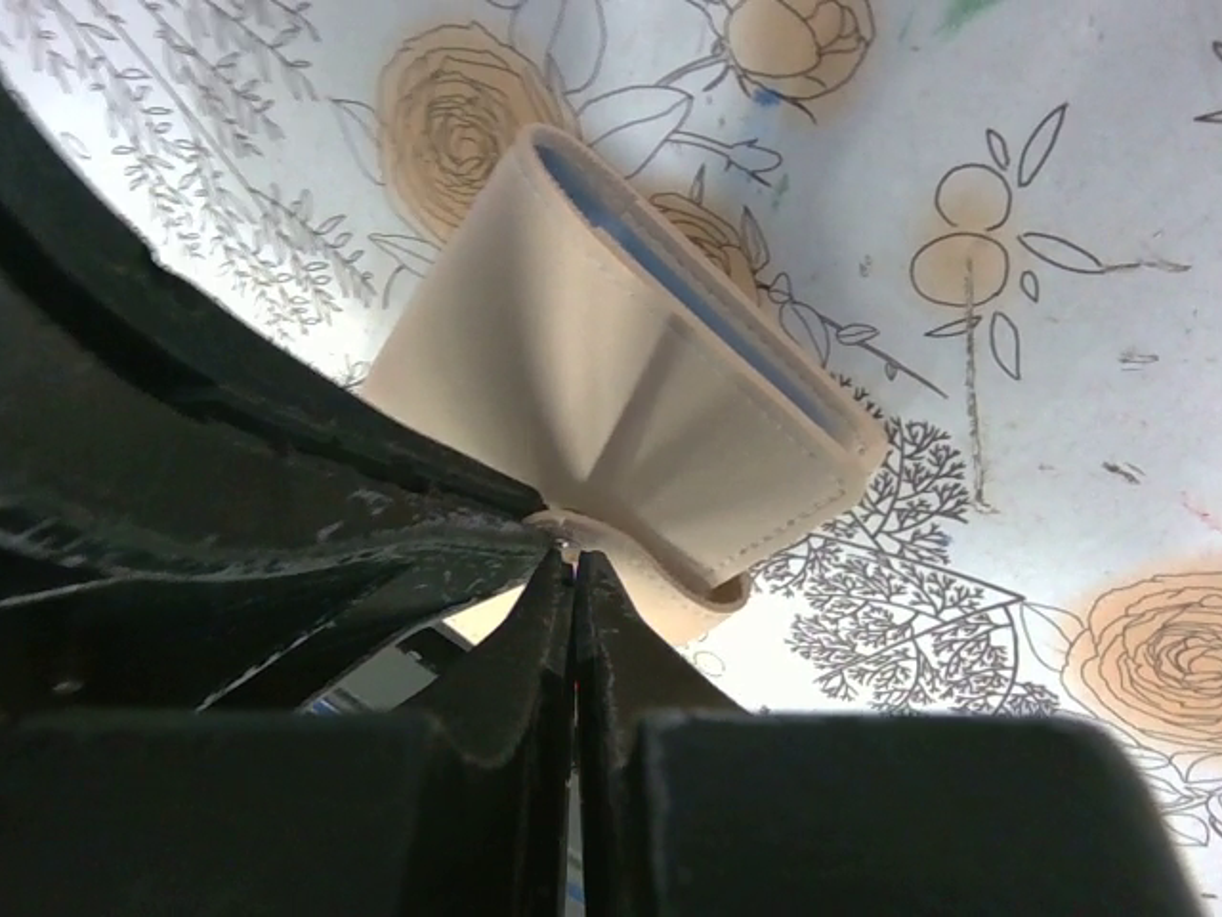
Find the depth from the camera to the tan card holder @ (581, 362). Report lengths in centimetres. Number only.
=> 13.2
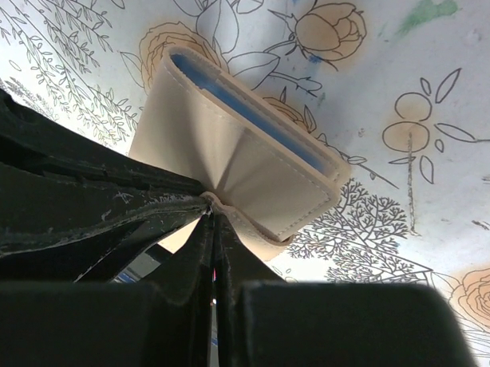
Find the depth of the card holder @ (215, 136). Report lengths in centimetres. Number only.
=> 12.1
